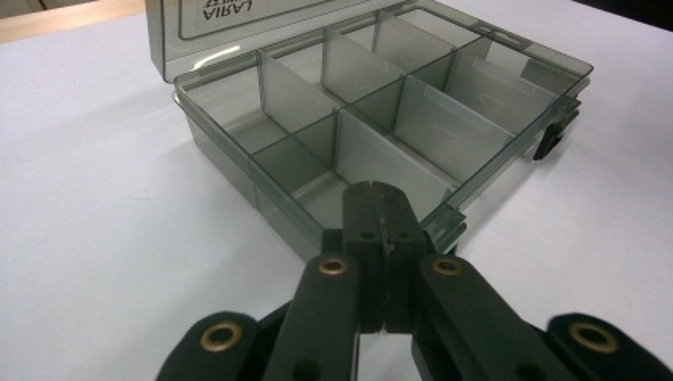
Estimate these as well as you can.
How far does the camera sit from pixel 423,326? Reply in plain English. Pixel 423,326 lies at roughly 0.070 metres from the camera.
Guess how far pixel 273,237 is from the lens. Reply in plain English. The camera sees pixel 273,237 at a depth of 0.158 metres.
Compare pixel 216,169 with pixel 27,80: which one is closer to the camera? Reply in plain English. Of pixel 216,169 and pixel 27,80, the shallower in depth is pixel 216,169.
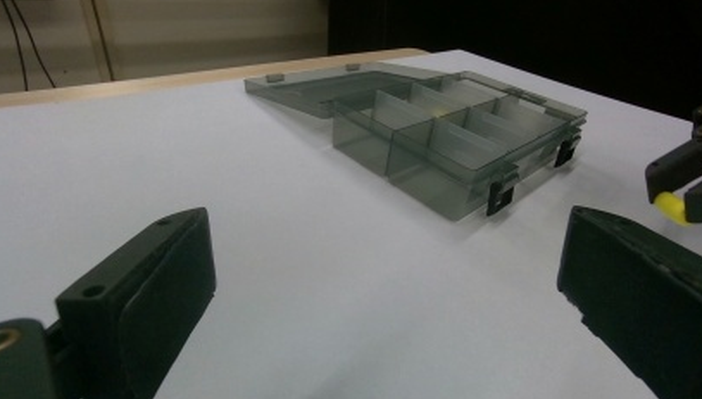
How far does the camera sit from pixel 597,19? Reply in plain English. Pixel 597,19 lies at roughly 0.802 metres from the camera.
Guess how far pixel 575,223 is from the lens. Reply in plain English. The camera sees pixel 575,223 at a depth of 0.082 metres.
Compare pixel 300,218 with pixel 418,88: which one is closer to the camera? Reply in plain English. Of pixel 300,218 and pixel 418,88, the shallower in depth is pixel 300,218.
